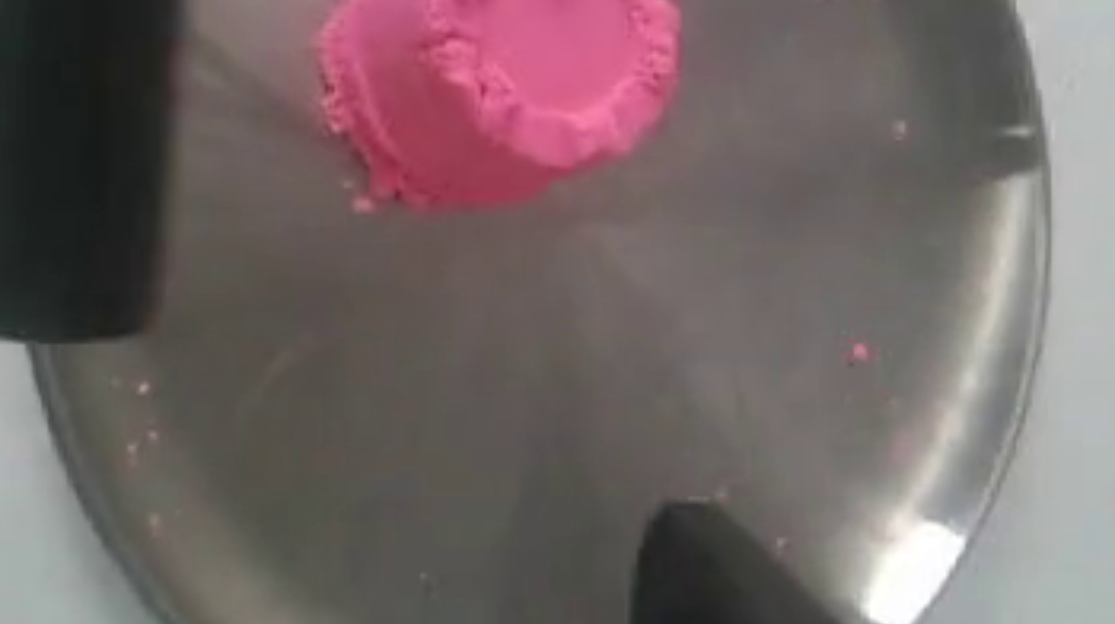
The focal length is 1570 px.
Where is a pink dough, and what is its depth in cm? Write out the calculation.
Location: (495, 49)
Endpoints: (321, 63), (678, 12)
Size in pixels = √((678 - 321)² + (63 - 12)²) = 361 px
True size ≈ 8.2 cm
Depth = focal length · true size / size in pixels = 1570 · 8.2 / 361 = 35.7 cm
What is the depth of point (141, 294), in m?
0.336
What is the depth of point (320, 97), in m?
0.360
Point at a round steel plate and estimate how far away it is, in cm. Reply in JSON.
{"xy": [390, 440], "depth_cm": 35.2}
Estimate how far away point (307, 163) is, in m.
0.356
